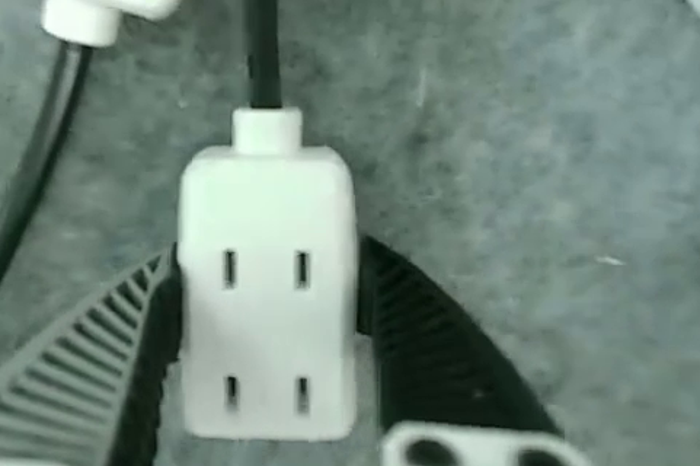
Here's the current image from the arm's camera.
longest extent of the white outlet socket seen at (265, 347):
5.5 cm
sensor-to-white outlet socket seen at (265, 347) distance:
10.9 cm
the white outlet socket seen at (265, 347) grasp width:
2.9 cm
